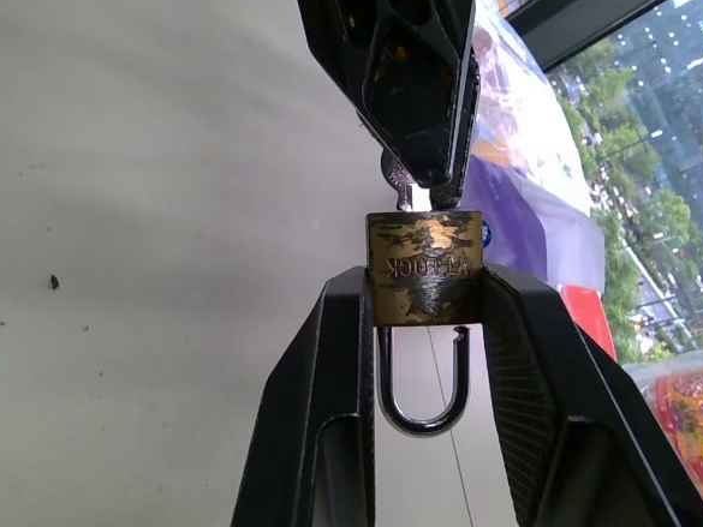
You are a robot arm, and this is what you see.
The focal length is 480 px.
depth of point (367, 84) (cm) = 9.2
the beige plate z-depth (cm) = No beige plate visible.
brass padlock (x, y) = (423, 268)
